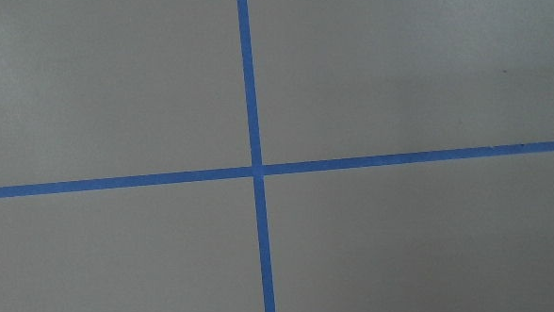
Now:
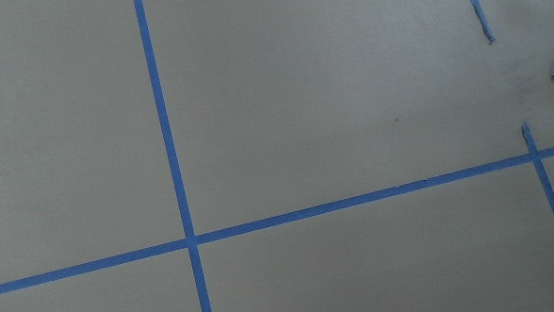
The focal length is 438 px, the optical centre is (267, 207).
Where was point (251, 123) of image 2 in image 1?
[341, 49]
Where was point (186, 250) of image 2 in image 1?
[251, 178]
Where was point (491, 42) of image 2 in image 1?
out of view
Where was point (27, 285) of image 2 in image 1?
[78, 189]
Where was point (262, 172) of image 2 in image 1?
[345, 106]
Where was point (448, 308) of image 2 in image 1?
[521, 286]
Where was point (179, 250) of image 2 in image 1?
[244, 177]
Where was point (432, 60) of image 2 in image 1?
out of view
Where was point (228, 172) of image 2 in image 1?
[308, 101]
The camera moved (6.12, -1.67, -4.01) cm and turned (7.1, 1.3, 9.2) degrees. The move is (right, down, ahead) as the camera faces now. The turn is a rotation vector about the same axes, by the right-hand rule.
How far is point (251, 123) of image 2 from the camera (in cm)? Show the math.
Same point in image 1: (341, 49)
Lens distortion: small
With the camera's turn undone = (341, 49) rotated by (-7.1, -1.3, -9.2) degrees = (307, 100)
Parallax in x = 307 - 251 = 56 px
Pixels from centre = 307 - 267 = 40 px
Depth = (focal length * move right - pixels from centre * move ahead) / parallax = (438 * 6.12 - 40 * (-4.01)) / 56 = (2680.56 - (-160.4)) / 56 = 2840.96 / 56 = 50.7 cm
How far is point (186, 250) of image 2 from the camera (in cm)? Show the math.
Same point in image 1: (251, 178)
Lens distortion: small
With the camera's turn undone = (251, 178) rotated by (-7.1, -1.3, -9.2) degrees = (241, 236)
Parallax in x = 241 - 186 = 55 px
Pixels from centre = 241 - 267 = -26 px
Depth = (focal length * move right - pixels from centre * move ahead) / parallax = (438 * 6.12 - (-26) * (-4.01)) / 55 = (2680.56 - 104.26) / 55 = 2576.3 / 55 = 46.8 cm
